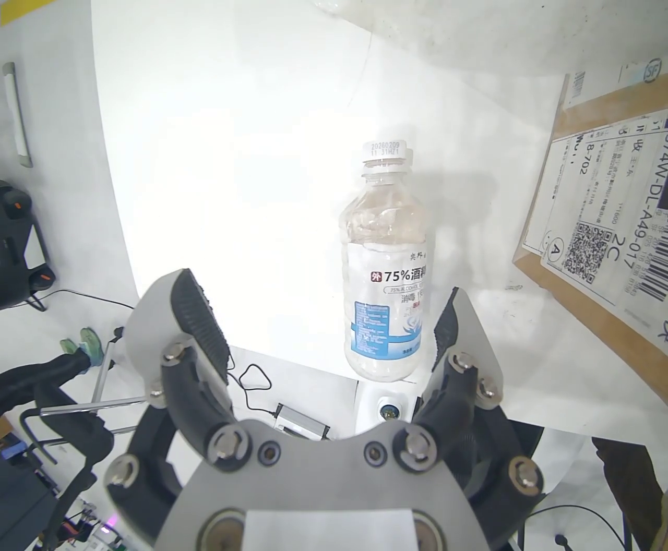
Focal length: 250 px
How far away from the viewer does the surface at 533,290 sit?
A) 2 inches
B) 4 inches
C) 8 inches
C)
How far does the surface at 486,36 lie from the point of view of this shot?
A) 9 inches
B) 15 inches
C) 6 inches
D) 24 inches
C)
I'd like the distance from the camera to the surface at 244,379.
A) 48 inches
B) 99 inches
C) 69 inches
A)
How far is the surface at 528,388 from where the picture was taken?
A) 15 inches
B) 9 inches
B)
